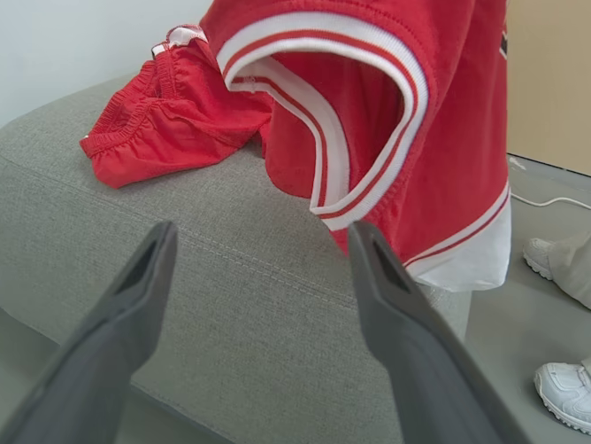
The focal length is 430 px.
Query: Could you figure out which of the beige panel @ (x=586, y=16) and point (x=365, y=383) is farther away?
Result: beige panel @ (x=586, y=16)
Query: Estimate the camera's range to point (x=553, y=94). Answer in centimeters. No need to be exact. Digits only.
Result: 137
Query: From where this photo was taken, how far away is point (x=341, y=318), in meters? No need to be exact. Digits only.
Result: 0.35
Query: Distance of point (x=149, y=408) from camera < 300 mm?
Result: no
